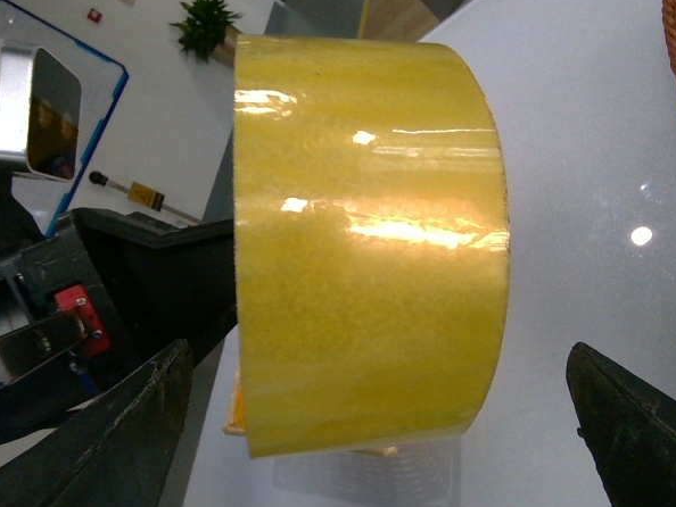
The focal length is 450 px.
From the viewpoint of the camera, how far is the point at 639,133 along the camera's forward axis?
1.173 ft

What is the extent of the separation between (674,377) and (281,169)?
312mm

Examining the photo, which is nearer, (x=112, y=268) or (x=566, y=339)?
(x=112, y=268)

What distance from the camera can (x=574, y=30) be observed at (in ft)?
1.492

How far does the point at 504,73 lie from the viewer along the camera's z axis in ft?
1.691

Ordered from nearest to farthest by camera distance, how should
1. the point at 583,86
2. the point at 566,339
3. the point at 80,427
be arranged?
the point at 80,427
the point at 566,339
the point at 583,86

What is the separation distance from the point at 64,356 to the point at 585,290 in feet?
1.132

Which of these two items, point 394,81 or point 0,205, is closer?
point 394,81

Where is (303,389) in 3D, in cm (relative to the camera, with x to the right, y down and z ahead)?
(-0.6, 2.4, 8.0)

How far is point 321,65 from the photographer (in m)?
0.088

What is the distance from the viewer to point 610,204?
356 mm

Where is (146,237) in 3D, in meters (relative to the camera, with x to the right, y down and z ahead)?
(-0.059, -0.005, 0.139)

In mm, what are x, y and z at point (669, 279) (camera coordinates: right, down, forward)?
(225, 17, 302)

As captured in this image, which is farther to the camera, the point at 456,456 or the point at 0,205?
the point at 456,456

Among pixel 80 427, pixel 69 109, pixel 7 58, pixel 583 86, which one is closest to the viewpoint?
pixel 80 427

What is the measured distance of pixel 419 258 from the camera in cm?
7.8

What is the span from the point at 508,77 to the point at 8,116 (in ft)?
1.646

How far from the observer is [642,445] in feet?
0.246

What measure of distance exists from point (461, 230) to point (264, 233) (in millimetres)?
34

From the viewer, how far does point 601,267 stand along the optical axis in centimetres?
34.2

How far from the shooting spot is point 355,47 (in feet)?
0.313

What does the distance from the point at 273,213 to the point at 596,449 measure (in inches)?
3.02

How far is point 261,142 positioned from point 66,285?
8.4 centimetres
